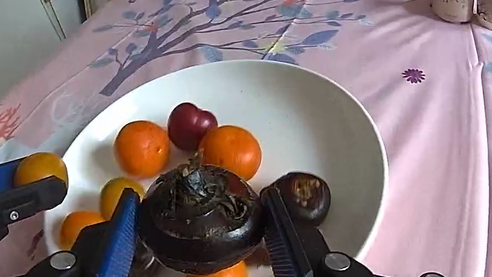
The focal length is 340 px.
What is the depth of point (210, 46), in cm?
44.7
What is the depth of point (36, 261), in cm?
24.2
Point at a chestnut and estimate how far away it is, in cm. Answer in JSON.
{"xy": [203, 227], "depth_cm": 10.2}
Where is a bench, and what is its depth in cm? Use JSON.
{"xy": [475, 149], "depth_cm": 21.1}
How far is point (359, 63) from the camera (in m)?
0.342
